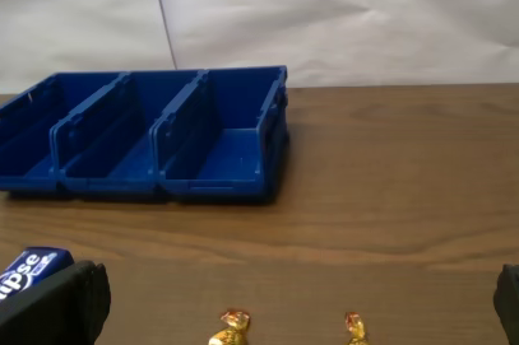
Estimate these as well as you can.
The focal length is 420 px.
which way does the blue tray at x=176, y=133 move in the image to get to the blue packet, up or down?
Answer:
down
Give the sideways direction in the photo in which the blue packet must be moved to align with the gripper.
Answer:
right
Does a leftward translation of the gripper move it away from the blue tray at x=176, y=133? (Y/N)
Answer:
N
